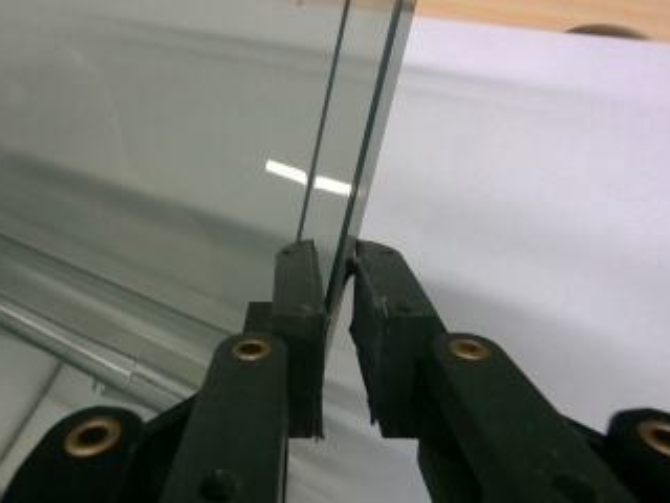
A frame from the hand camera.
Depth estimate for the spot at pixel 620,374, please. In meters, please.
0.142
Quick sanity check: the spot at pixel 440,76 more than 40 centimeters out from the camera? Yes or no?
No.
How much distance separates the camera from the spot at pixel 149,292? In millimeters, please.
164
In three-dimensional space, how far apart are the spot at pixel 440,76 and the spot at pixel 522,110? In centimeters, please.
3.8
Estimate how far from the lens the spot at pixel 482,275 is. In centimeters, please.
16.1
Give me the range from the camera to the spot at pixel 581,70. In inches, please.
7.7
